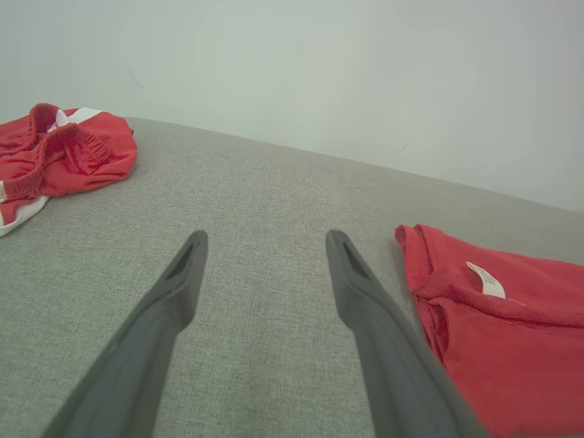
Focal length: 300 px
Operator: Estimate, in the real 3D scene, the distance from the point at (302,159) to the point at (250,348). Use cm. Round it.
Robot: Going straight from the point at (302,159) to the point at (250,348) covers 30 centimeters.
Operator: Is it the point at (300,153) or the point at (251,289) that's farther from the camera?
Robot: Depth comparison of the point at (300,153) and the point at (251,289): the farther is the point at (300,153).
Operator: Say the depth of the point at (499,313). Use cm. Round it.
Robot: The depth of the point at (499,313) is 22 centimeters.
